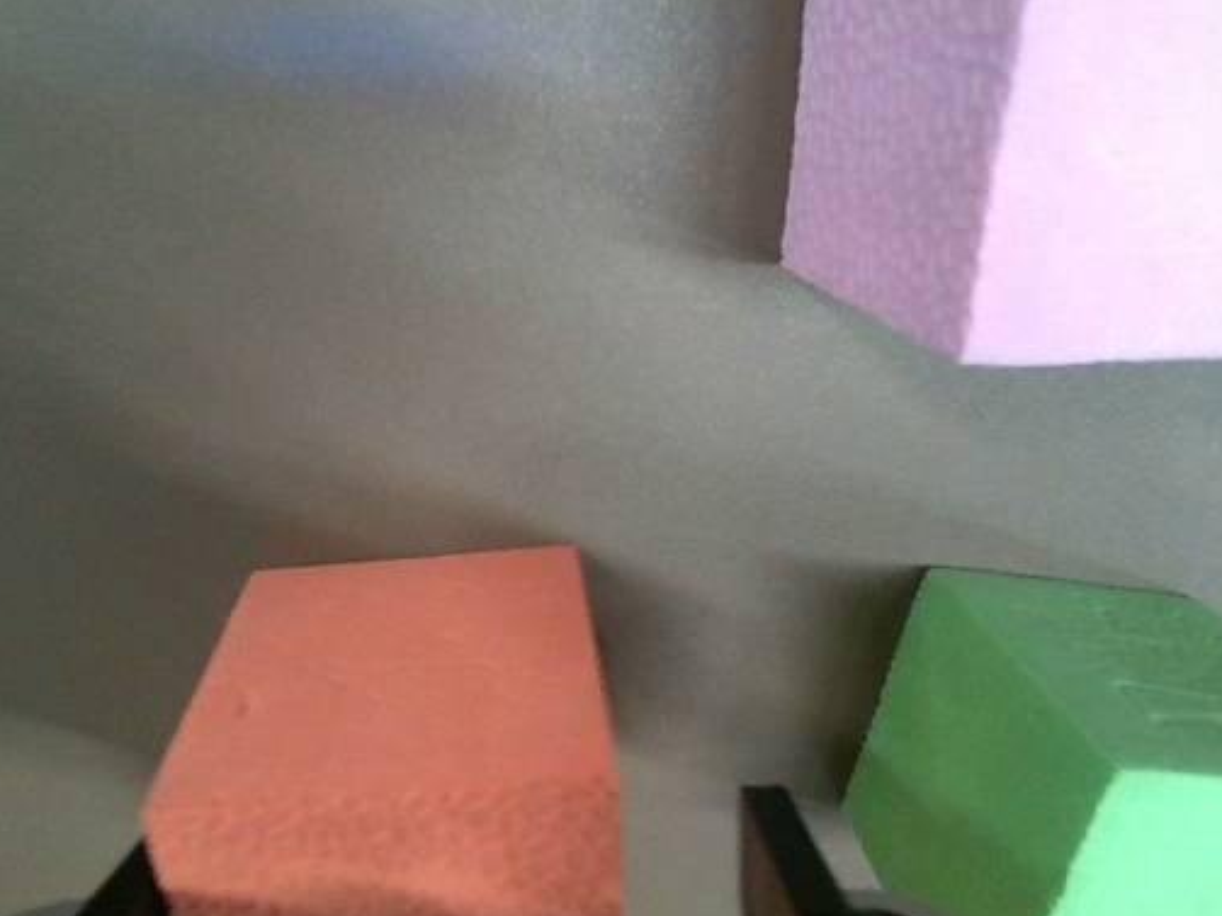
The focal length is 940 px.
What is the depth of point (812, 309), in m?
0.158
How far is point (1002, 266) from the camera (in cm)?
10.0
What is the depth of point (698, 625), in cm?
17.9
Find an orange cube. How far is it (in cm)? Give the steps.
Position in the image: (402, 781)
Opposite edges: (143, 815), (619, 795)
Apparent size = √((619 - 143)² + (815 - 795)²) = 476 px
Physical size ≈ 5.7 cm
Distance = focal length × physical size / apparent size = 940 × 5.7 / 476 = 11.3 cm
